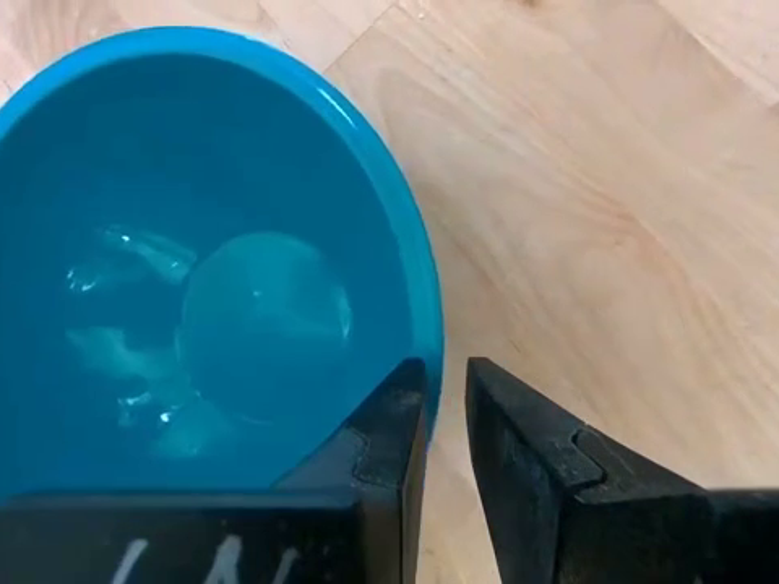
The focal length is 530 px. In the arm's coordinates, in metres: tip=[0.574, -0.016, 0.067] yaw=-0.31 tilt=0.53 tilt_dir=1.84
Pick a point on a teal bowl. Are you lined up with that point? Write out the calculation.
Teal bowl: pixel (172, 260)
Where the gripper would land: (492, 373)
Error right in the image ≈ -0.105 m
Error up in the image ≈ 0.038 m
Image right, in the arm's axes = (cos(yaw), sin(yaw)) = (cos(-0.31), sin(-0.31)) = (0.952, -0.305)
Image up, in the arm's axes = (-sin(yaw), cos(yaw)) = (0.305, 0.952)
Move = error right × image right + error up × image up = -0.105 × (0.952, -0.305) + 0.038 × (0.305, 0.952) = (-0.088, 0.068) m
New position = tip + move = (0.574, -0.016) + (-0.088, 0.068) = (0.486, 0.052) m
Length of the move = √((-0.088)² + 0.068²) = 0.111 m
Lined up (within 0.02 m)? 0.111 ≥ 0.02, so no
